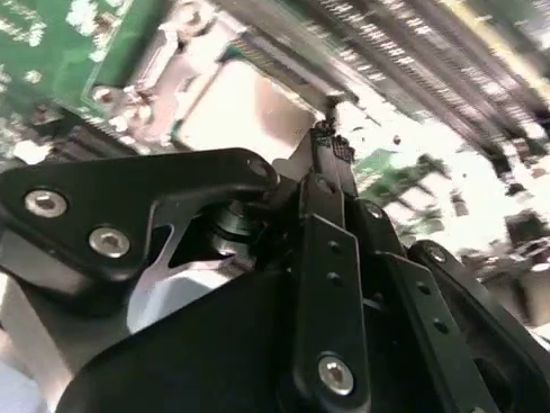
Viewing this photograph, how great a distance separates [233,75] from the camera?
14.5cm

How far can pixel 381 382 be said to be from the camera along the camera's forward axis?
2.95 inches

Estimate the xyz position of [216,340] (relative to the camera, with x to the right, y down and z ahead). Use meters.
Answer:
(-0.009, 0.021, 0.070)

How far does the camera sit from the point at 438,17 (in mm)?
127

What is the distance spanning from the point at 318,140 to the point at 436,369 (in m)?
0.090

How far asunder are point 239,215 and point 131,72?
0.082 meters

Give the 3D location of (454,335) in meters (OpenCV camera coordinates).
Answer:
(0.033, 0.024, 0.081)

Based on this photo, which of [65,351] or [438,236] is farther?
[438,236]

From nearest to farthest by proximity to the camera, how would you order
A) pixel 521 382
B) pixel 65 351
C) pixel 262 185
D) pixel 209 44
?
pixel 65 351 < pixel 521 382 < pixel 262 185 < pixel 209 44

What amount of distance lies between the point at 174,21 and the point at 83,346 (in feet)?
0.341

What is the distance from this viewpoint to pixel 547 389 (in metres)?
0.082

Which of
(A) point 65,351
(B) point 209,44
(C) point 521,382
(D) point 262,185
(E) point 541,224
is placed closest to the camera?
(A) point 65,351

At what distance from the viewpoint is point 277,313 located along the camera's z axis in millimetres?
80

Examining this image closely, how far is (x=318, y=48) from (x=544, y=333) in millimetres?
151

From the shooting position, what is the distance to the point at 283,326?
7.4 centimetres

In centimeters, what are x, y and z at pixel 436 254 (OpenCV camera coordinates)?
(4.3, 1.3, 11.7)

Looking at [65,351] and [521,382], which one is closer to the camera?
[65,351]

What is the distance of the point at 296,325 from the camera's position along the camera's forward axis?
70 mm

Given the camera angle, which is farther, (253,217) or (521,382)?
(253,217)

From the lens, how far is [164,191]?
0.292 feet

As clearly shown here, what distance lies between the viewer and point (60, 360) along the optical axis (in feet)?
0.216

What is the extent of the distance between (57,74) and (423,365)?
0.156 meters

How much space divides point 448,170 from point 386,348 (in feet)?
0.343
